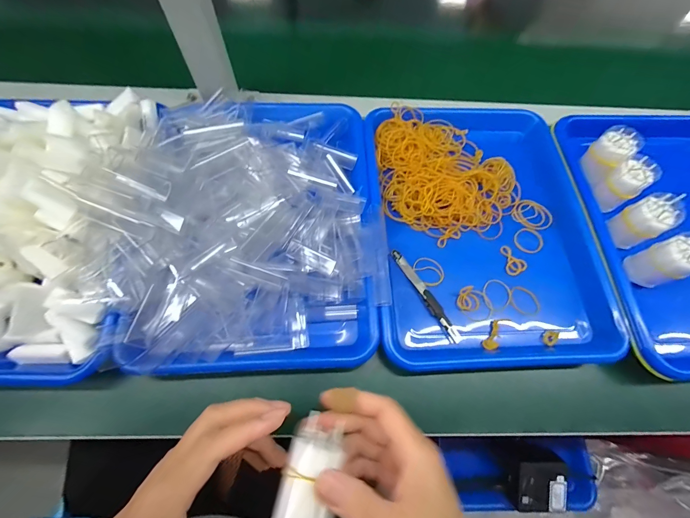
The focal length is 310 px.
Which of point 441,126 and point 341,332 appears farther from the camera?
point 441,126

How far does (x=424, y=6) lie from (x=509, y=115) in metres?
1.43

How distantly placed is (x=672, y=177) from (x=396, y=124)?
16.00 inches

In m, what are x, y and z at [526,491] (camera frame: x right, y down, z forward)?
(0.266, 0.339, 0.455)

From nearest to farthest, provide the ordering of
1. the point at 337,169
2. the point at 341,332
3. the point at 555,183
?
the point at 341,332 < the point at 337,169 < the point at 555,183

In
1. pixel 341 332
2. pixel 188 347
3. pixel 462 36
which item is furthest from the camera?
pixel 462 36

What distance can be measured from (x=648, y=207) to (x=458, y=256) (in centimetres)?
19.2

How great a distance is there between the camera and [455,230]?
37.1 cm

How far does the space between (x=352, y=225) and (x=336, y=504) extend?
23.5 centimetres

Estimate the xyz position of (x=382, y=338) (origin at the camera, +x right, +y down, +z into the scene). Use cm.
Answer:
(3.6, 7.8, 30.4)

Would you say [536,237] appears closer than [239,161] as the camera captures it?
No

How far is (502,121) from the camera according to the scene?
1.389 ft

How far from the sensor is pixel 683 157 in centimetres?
43.5

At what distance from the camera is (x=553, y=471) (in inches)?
18.00

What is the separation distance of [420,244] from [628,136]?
10.31 inches

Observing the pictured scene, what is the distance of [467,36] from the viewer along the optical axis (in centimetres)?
147.9

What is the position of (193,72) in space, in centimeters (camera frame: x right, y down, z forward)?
(-18.8, -23.2, 38.7)

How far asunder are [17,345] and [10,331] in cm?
1.5

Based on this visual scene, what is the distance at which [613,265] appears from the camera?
342 mm

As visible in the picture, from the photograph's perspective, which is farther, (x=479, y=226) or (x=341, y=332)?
(x=479, y=226)

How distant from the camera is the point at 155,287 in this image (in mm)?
278

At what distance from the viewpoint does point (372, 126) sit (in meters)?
0.40

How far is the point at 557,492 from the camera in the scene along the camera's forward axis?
1.494 ft
